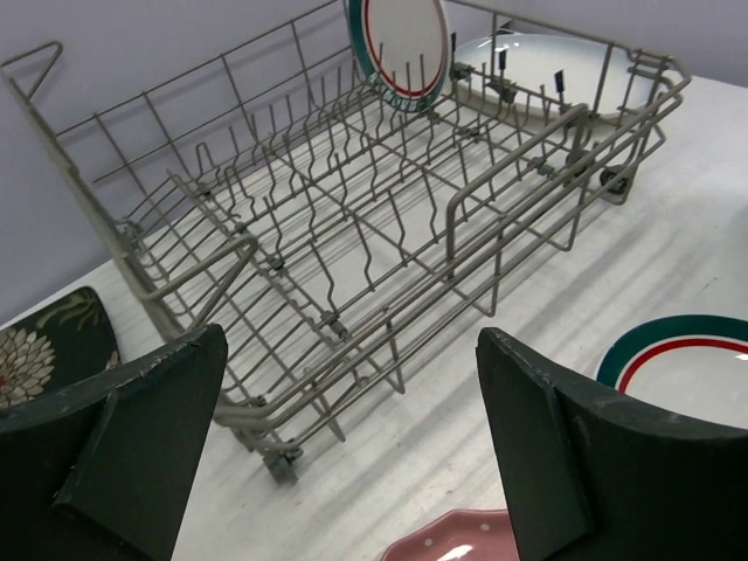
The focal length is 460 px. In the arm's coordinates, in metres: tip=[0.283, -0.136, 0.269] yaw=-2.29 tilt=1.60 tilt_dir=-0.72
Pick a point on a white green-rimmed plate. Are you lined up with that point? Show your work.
White green-rimmed plate: pixel (679, 362)
Going straight down, the gripper lands at: (416, 533)
Gap right in the image ≈ 0.231 m
Gap up in the image ≈ 0.120 m
Image right, in the arm's axes = (cos(yaw), sin(yaw)) = (cos(-2.29), sin(-2.29)) = (-0.659, -0.752)
Image up, in the arm's axes = (-sin(yaw), cos(yaw)) = (0.752, -0.659)
Move = gap right × image right + gap up × image up = 0.231 × (-0.659, -0.752) + 0.120 × (0.752, -0.659) = (-0.062, -0.253) m
New position = tip + move = (0.283, -0.136) + (-0.062, -0.253) = (0.221, -0.389) m
Length of the move = √((-0.062)² + (-0.253)²) = 0.260 m
Lined up (within 0.02 m)? 0.260 ≥ 0.02, so no
